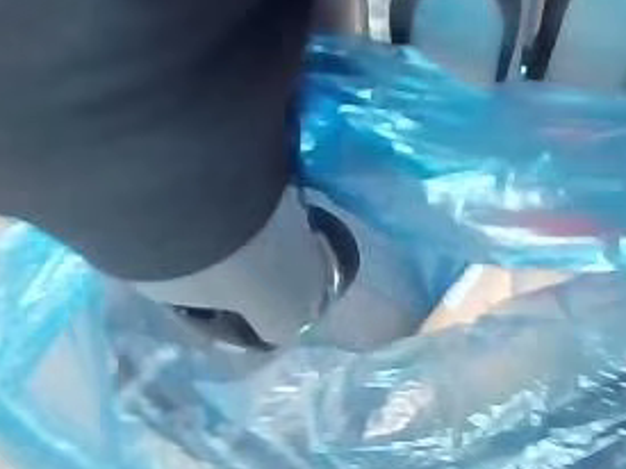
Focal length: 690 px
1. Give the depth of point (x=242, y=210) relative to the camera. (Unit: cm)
8.5
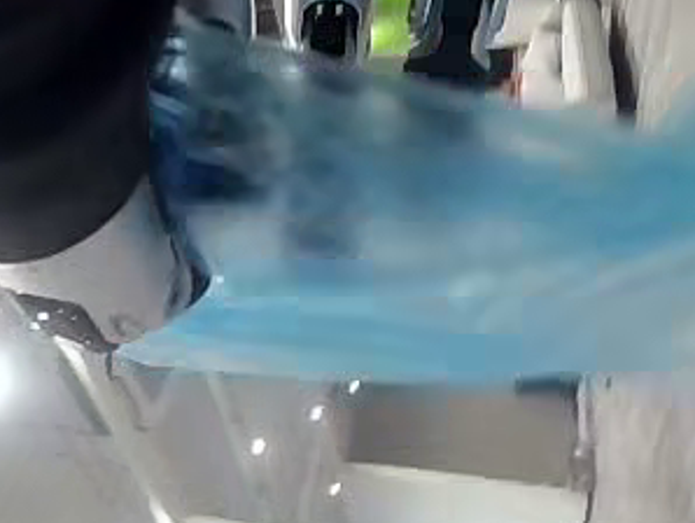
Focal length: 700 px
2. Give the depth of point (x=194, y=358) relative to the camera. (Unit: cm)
12.5
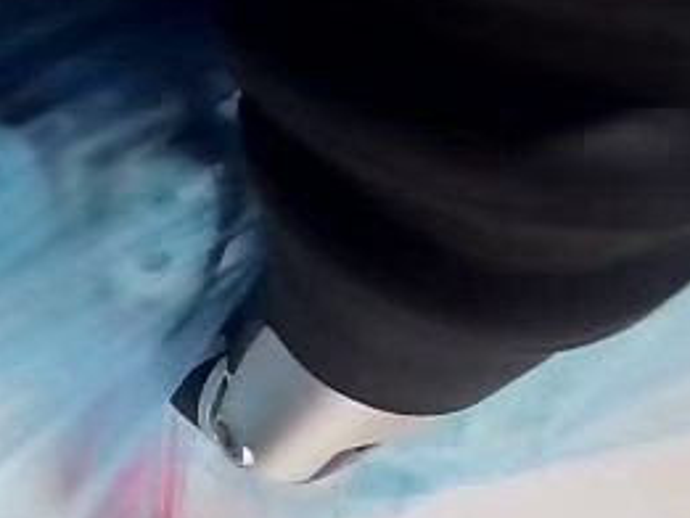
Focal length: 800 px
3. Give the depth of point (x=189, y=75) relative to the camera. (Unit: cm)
9.8
